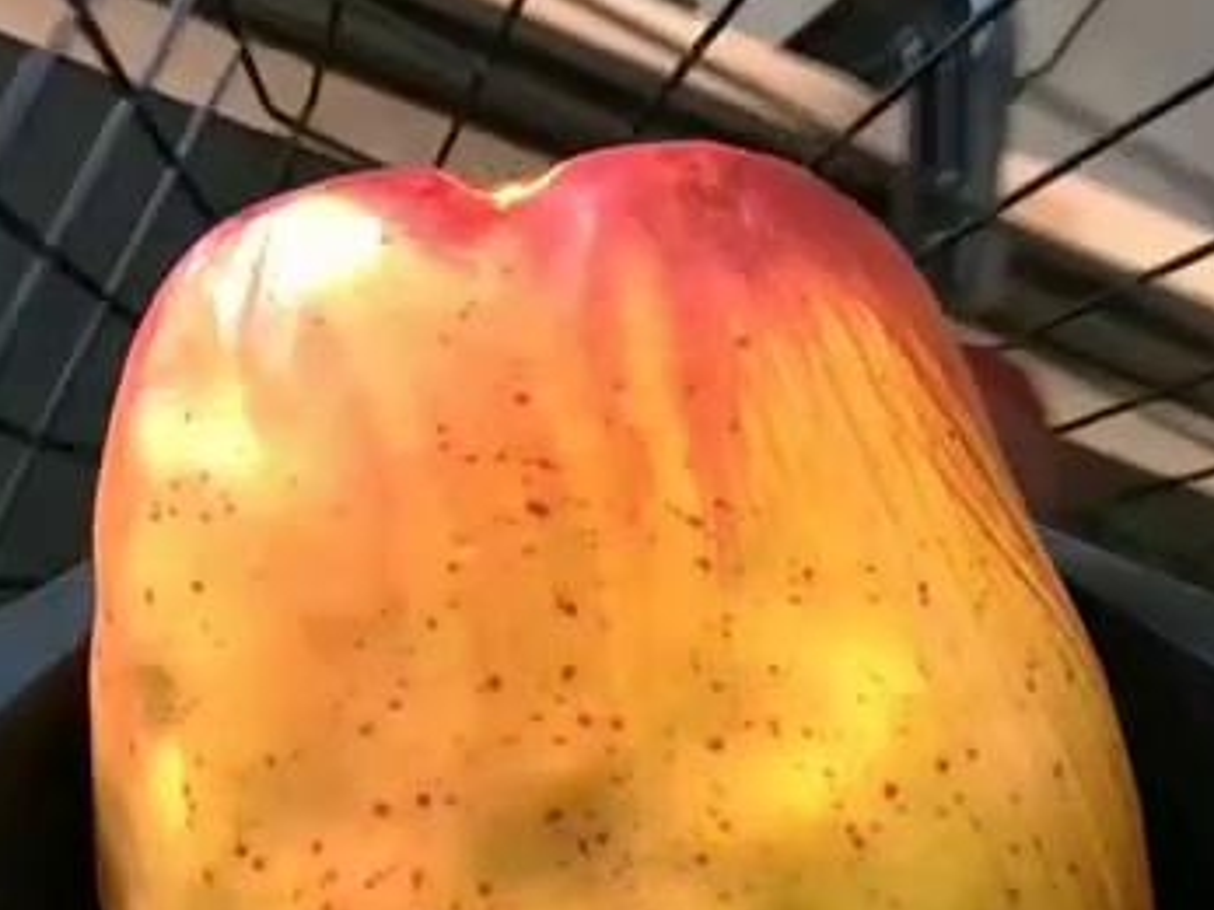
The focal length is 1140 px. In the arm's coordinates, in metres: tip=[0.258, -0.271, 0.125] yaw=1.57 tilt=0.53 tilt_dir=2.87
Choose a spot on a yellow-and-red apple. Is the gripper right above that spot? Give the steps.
Yellow-and-red apple: pixel (593, 610)
Where the gripper would land: (626, 596)
Gap right in the picture ≈ -0.013 m
Gap up in the picture ≈ 0.000 m
Picture right, in the arm's axes = (cos(yaw), sin(yaw)) = (cos(1.57), sin(1.57)) = (0.001, 1.000)
Picture up, in the arm's axes = (-sin(yaw), cos(yaw)) = (-1.000, 0.001)
Move = gap right * picture right + gap up * picture up = -0.013 * (0.001, 1.000) + 0.000 * (-1.000, 0.001) = (0.000, -0.013) m
Goal = tip + move = (0.258, -0.271) + (0.000, -0.013) = (0.258, -0.284) m
Distance to move = sqrt(0.000^2 + (-0.013)^2) = 0.013 m
Lined up (within 0.02 m)? 0.013 < 0.02, so yes
